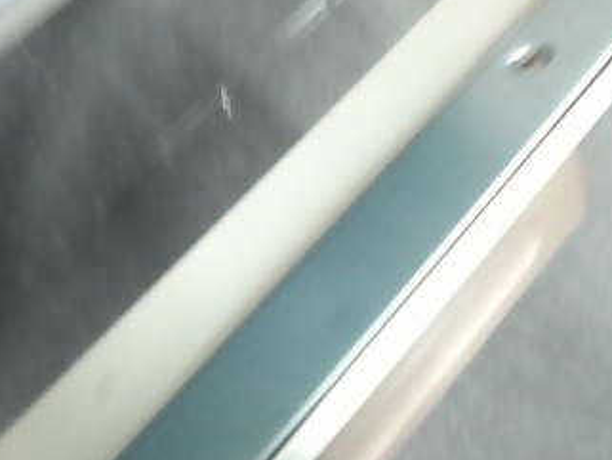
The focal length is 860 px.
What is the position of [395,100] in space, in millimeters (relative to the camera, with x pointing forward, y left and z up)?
(150, -15, 22)

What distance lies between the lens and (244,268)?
13.3cm

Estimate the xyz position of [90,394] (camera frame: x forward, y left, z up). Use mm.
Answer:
(127, 32, -24)

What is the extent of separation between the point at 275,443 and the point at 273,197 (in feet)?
0.164

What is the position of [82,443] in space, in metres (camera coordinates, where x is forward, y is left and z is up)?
(0.120, 0.031, -0.030)

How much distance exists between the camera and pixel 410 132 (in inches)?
5.53

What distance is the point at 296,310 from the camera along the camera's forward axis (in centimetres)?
12.1

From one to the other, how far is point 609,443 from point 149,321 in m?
0.194

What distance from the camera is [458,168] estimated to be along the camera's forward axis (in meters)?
0.128

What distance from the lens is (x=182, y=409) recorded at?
11.7cm

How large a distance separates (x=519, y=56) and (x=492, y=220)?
34mm

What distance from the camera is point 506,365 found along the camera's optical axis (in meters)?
0.273

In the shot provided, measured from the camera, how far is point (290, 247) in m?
0.132

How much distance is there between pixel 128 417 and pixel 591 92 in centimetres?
8.2

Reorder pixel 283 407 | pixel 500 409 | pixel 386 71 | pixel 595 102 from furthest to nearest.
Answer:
pixel 500 409 > pixel 386 71 > pixel 595 102 > pixel 283 407

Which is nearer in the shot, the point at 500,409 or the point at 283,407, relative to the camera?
the point at 283,407

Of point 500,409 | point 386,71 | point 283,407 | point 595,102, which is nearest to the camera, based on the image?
point 283,407

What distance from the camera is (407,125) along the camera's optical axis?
143 millimetres

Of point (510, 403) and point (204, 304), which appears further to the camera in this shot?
point (510, 403)

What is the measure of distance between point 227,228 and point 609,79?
2.48 inches

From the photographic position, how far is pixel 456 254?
0.118 metres

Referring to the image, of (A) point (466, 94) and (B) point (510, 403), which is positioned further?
(B) point (510, 403)

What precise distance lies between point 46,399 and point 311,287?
44mm
